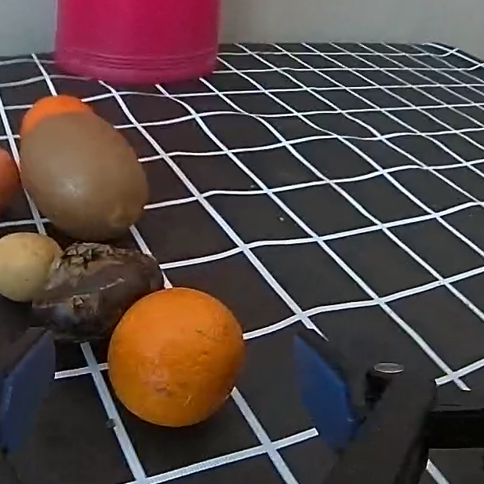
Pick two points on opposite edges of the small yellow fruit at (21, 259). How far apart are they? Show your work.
Actual span ≈ 2.5 cm
Edge pixels: (2, 296), (35, 233)
Span in the image = √((35 - 2)² + (296 - 233)²) = 71 px
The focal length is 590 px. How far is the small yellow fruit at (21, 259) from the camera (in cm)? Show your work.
Distance from the camera = focal length · actual span / span in the image = 590 · 2.5 / 71 = 20.8 cm
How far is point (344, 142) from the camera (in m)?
0.356
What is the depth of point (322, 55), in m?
0.536
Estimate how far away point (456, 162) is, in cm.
34.4
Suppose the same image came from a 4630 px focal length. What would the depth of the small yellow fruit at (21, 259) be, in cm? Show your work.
Distance from the camera = focal length · actual span / span in the image = 4630 · 2.5 / 71 = 163.0 cm
